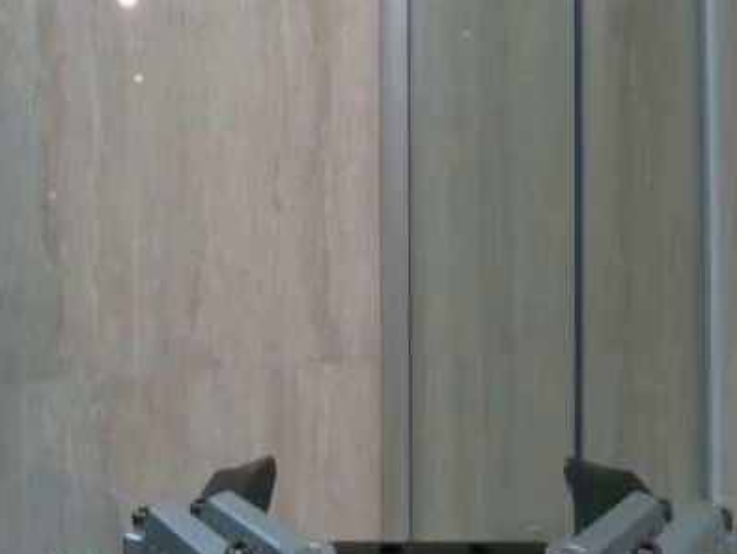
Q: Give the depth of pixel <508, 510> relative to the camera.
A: Estimated at 35.2 inches.
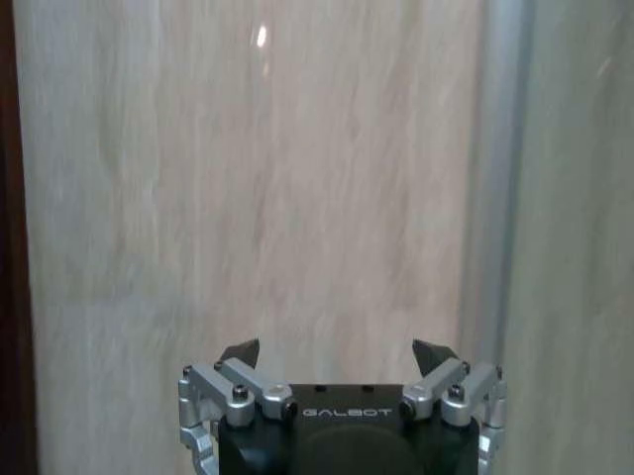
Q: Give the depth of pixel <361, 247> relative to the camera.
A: Estimated at 14.8 inches.
